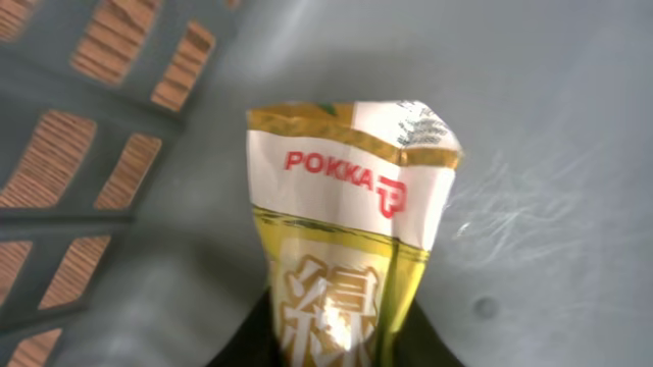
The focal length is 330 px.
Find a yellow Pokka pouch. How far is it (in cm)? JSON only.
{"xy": [354, 161], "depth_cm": 6.9}
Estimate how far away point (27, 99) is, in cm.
7.0
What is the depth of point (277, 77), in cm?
11.9
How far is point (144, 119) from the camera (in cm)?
9.7
